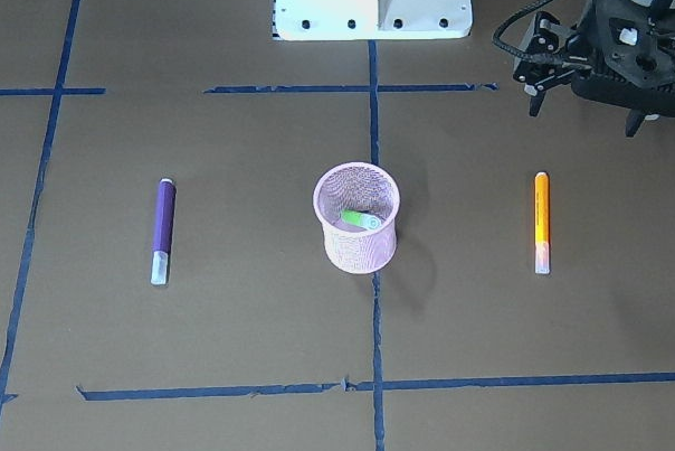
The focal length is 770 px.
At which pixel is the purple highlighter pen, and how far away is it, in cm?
(164, 224), 89.3 cm
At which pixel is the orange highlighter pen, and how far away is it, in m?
(541, 185), 0.936 m
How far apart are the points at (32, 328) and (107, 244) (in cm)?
12.2
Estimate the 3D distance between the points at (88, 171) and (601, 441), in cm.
67.3
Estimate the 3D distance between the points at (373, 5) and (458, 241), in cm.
34.6
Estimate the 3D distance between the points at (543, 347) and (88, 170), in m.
0.578
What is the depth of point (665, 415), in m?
0.835
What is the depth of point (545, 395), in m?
0.841
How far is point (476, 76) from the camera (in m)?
1.015
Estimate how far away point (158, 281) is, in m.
0.873
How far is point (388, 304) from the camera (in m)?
0.874
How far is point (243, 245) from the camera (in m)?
0.893
